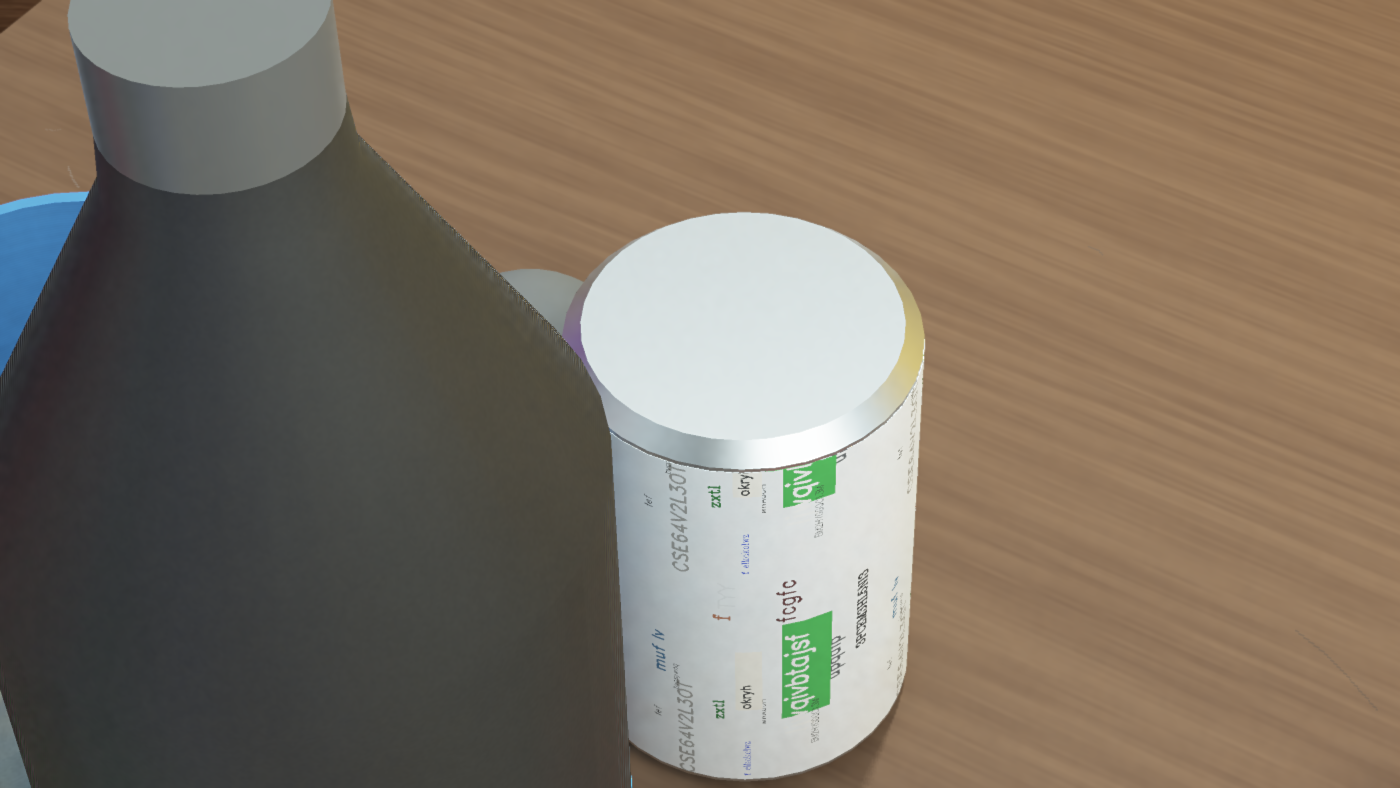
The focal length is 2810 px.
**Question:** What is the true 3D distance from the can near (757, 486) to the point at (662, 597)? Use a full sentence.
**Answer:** In the real scene, the can near (757, 486) and the point at (662, 597) are separated by 4.3 cm, point to point.

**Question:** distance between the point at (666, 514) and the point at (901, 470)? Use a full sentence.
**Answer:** The straight-line distance between the point at (666, 514) and the point at (901, 470) is 5.0 cm.

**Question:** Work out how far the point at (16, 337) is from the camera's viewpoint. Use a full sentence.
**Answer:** Along the camera's viewing axis, the point at (16, 337) is 63.5 cm out.

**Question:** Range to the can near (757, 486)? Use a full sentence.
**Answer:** The z-distance from the camera to the can near (757, 486) is 55.1 cm.

